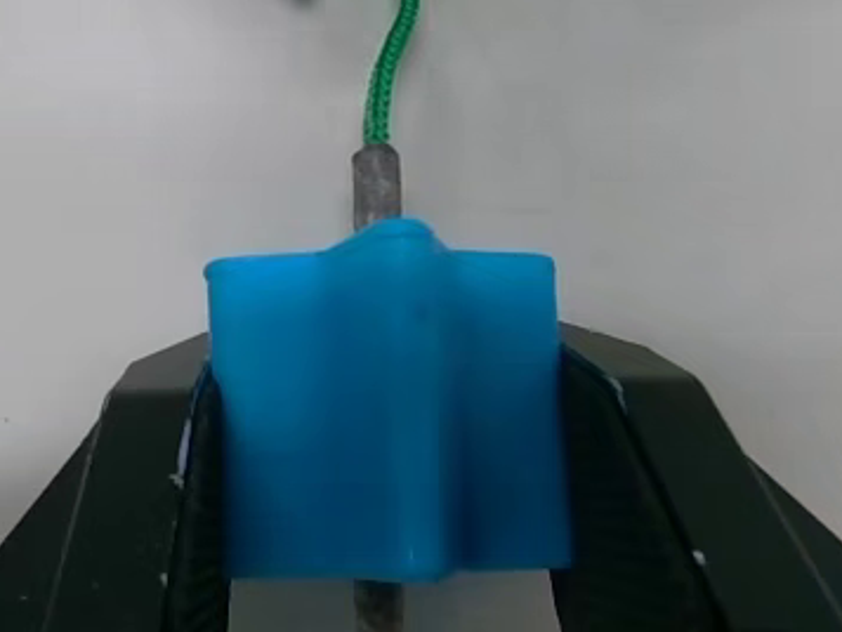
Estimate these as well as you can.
Let's figure out how wide the blue block located at (385, 364) is. I need it in metres. Format: JSON
=> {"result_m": 0.03}
